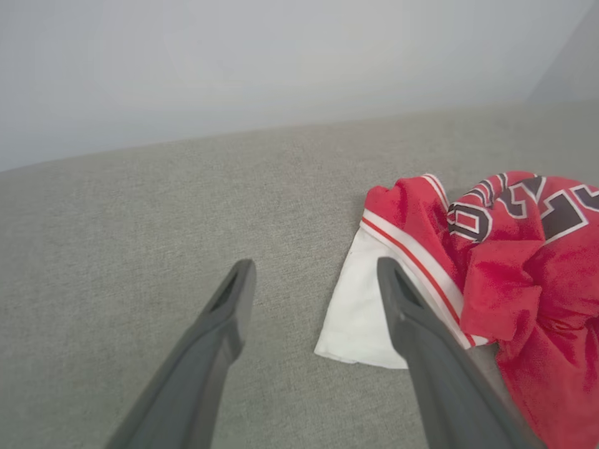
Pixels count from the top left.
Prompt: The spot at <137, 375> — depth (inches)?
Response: It's 8.3 in away.

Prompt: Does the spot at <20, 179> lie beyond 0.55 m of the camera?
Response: no

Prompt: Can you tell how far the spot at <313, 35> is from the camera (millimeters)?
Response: Roughly 394 mm.

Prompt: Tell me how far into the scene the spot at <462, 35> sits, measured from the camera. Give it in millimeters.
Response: It's 455 mm away.

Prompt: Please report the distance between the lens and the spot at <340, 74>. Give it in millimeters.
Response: Around 451 mm.

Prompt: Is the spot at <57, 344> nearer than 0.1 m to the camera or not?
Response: no

